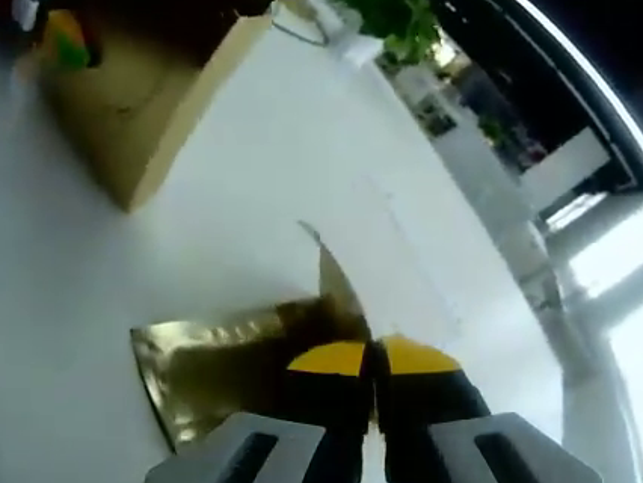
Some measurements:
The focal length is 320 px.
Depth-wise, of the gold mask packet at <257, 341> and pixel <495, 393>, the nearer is the gold mask packet at <257, 341>.
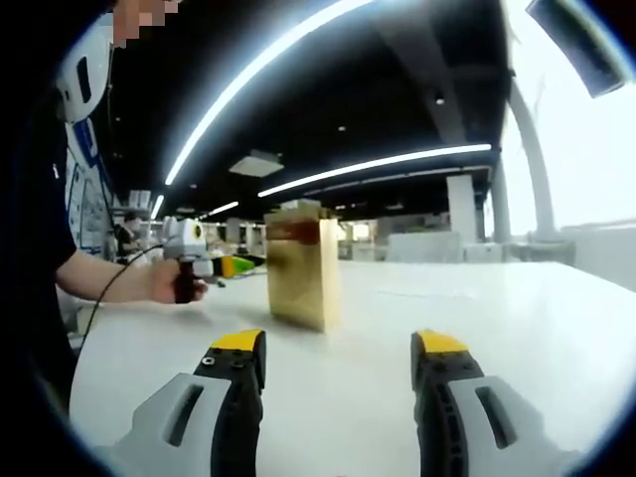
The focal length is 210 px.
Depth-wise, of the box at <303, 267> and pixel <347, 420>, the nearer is pixel <347, 420>.
